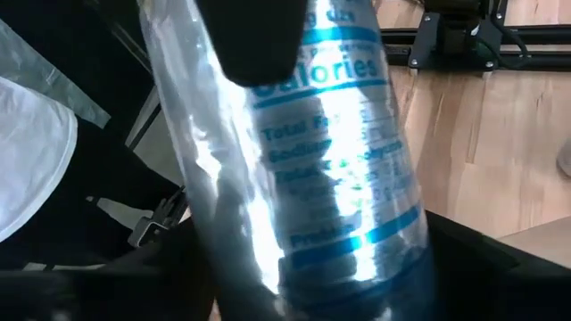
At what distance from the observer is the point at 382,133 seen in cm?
6.6

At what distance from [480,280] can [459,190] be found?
1.186 ft

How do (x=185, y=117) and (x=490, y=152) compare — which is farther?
(x=490, y=152)

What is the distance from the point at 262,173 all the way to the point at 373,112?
2.9cm

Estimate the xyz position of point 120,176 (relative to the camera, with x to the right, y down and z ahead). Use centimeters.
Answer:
(-44.8, 4.4, 75.5)

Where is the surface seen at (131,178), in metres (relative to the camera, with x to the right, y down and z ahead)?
(-0.434, 0.051, 0.781)

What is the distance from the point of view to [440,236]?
7.6 centimetres

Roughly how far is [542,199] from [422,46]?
11.45 inches

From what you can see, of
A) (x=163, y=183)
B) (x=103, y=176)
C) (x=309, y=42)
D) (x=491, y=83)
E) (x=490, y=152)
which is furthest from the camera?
(x=163, y=183)

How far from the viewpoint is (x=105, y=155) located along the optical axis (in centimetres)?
71.6

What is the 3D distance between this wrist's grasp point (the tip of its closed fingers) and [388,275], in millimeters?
47

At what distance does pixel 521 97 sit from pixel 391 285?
477 millimetres

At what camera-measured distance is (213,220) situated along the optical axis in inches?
2.72

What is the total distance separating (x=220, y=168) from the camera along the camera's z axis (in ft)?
0.215

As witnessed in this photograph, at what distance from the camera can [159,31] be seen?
0.067m

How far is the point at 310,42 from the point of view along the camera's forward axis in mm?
61

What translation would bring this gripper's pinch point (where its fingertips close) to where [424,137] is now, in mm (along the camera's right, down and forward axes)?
(189, -52, 321)

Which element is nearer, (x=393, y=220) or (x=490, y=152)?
(x=393, y=220)

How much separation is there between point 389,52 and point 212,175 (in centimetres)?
51.8

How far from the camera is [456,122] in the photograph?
42.4 cm

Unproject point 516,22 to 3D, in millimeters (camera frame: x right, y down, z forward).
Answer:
(370, -226, 469)

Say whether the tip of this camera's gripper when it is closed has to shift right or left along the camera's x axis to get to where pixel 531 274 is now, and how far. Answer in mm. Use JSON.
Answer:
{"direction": "right", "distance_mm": 36}

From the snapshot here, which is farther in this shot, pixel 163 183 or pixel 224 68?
pixel 163 183

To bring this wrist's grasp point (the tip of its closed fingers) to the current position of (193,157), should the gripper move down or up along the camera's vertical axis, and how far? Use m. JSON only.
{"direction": "up", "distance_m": 0.019}

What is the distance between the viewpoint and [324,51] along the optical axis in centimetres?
6.2

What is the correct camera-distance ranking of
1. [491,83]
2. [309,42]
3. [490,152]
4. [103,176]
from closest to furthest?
[309,42] < [490,152] < [491,83] < [103,176]

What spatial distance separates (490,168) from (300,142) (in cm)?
41.1
